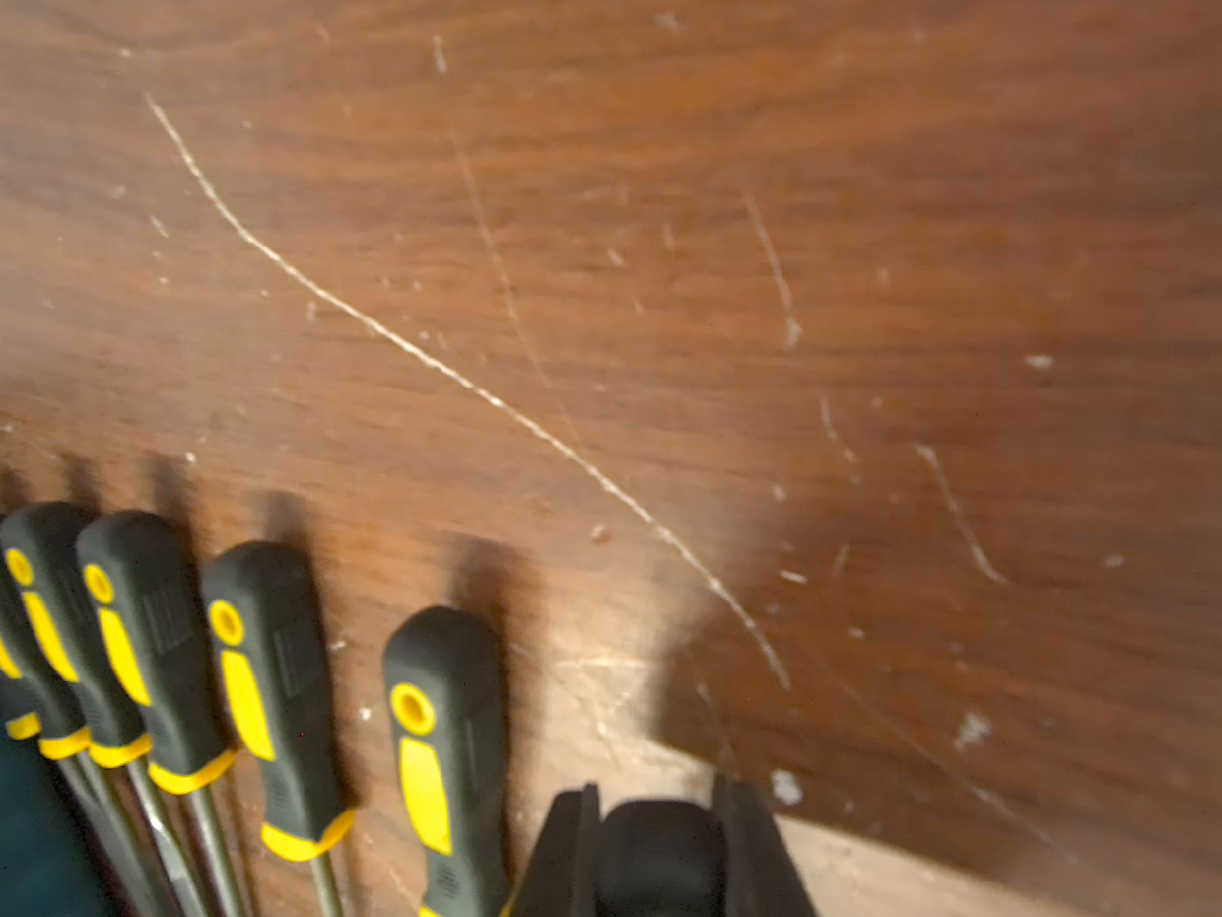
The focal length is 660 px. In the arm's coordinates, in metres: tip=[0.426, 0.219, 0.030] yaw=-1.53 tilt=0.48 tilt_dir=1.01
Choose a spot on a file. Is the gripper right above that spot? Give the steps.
File: at (659, 887)
Going straight down, the gripper lands at: (683, 781)
Error right in the picture ≈ 0.007 m (measured in the arm's xy plane; from this camera angle, the point appears left of the landing spot)
Error up in the picture ≈ 0.011 m (measured in the arm's xy plane; from this camera angle, the point appears below the landing spot)
Picture right, in the arm's axes = (cos(yaw), sin(yaw)) = (cos(-1.53), sin(-1.53)) = (0.041, -0.999)
Picture up, in the arm's axes = (-sin(yaw), cos(yaw)) = (0.999, 0.041)
Move = error right · picture right + error up · picture up = 0.007 · (0.041, -0.999) + 0.011 · (0.999, 0.041) = (0.011, -0.007) m
Target = tip + move = (0.426, 0.219) + (0.011, -0.007) = (0.437, 0.212) m
Length of the move = √(0.011² + (-0.007)²) = 0.013 m
Lined up (within 0.02 m)? 0.013 < 0.02, so yes
